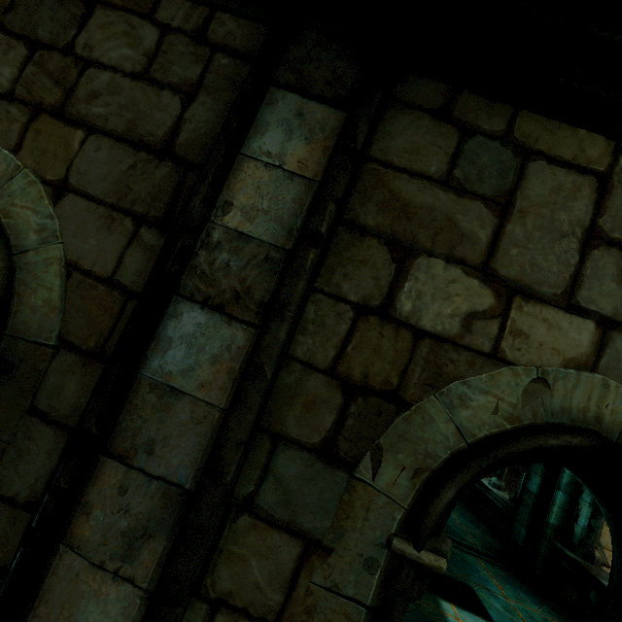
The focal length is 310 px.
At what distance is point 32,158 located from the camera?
1.37 metres

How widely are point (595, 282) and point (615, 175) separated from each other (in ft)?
1.51

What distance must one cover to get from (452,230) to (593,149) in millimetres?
676

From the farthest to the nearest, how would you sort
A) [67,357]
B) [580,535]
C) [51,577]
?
[580,535]
[67,357]
[51,577]

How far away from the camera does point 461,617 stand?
4.28 m

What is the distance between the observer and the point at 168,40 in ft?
4.61

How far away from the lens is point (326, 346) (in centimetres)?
122

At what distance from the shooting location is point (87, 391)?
1.24 m

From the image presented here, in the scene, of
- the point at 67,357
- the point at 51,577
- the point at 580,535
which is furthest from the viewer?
the point at 580,535

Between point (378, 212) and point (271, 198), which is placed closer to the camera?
point (271, 198)

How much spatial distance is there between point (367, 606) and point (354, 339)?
95cm

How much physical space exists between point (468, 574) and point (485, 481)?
12.6 feet

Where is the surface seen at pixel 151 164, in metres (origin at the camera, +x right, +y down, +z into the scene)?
(-0.69, -0.63, 1.34)

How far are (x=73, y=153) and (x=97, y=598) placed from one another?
1.70m

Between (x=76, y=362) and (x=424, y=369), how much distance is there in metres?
1.39

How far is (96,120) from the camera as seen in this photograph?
1.39m

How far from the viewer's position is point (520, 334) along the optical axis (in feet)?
3.94

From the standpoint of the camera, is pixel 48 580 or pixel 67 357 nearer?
pixel 48 580

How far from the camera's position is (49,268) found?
4.25ft

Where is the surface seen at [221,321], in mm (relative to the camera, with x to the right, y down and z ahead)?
(-319, 36, 1104)

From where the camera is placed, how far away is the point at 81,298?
129cm

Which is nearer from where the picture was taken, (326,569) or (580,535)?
(326,569)

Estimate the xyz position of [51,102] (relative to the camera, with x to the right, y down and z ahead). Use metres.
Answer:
(-1.16, -0.93, 1.39)
